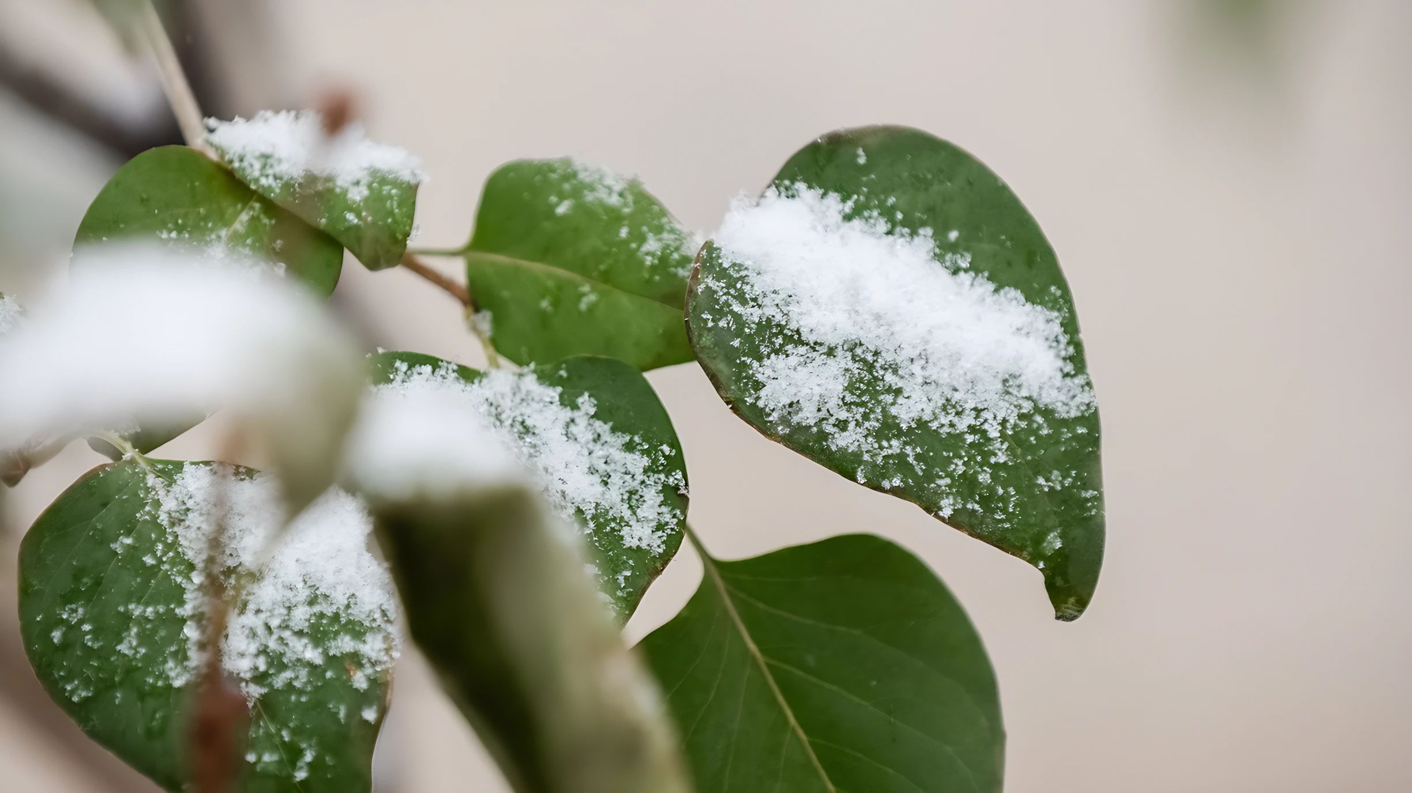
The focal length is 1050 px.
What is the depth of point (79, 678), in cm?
11.4
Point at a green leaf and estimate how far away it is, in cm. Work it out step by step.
Position in the image: (878, 385)
Endpoints: (777, 178), (1095, 584)
Apparent size = sqrt((1095 - 777)^2 + (584 - 178)^2) = 516 px
True size: about 5.9 cm
Depth = focal length * true size / apparent size = 1050 * 5.9 / 516 = 12.0 cm
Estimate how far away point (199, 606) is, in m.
0.115
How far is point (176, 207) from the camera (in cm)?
13.2
